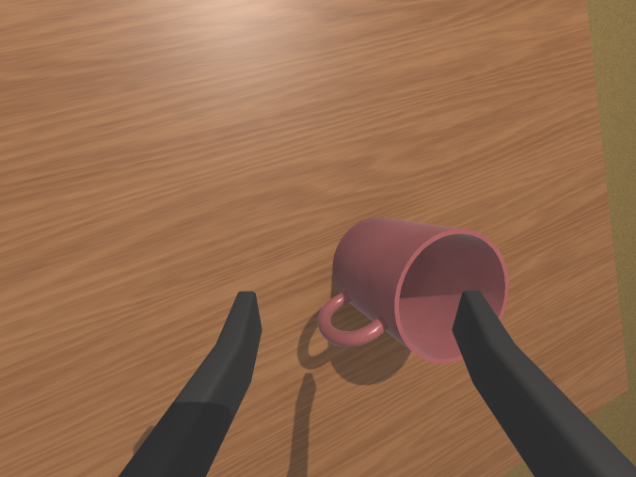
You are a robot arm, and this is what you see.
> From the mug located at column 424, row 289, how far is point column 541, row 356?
Around 21.1 centimetres, point to point.
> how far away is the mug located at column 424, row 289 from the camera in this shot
It's about 30.1 centimetres away.
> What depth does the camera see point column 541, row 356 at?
It's 39.4 centimetres away.
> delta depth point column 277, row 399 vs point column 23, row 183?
About 7.6 centimetres further away.
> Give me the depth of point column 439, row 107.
About 31.0 centimetres.
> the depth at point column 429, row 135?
Estimated at 31.0 centimetres.
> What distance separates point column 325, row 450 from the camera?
Roughly 31.9 centimetres.
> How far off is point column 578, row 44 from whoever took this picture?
The depth is 35.2 centimetres.
